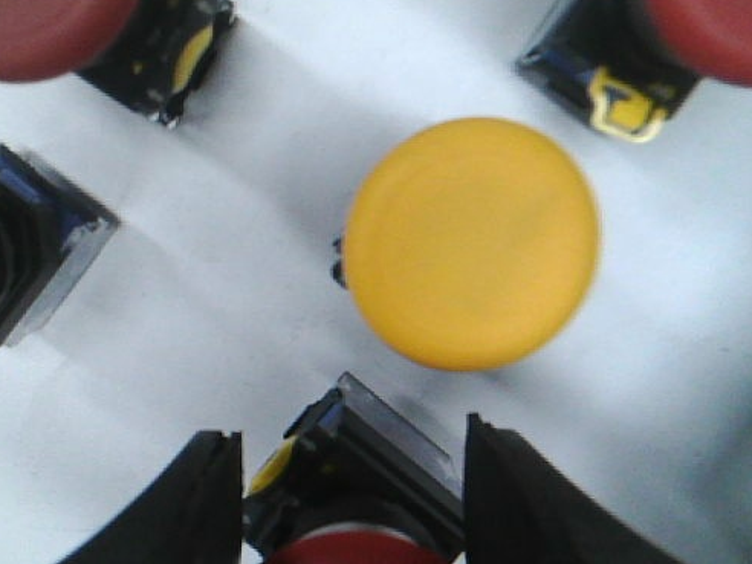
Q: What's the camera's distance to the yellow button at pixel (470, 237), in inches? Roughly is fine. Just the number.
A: 4
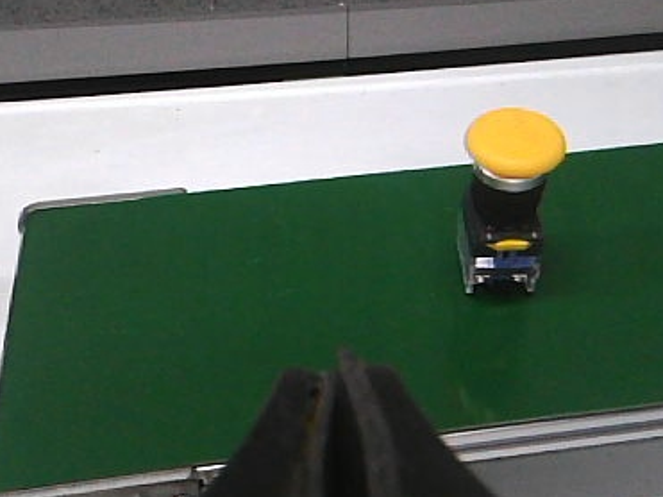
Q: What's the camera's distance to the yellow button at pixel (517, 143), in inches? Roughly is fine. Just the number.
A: 13
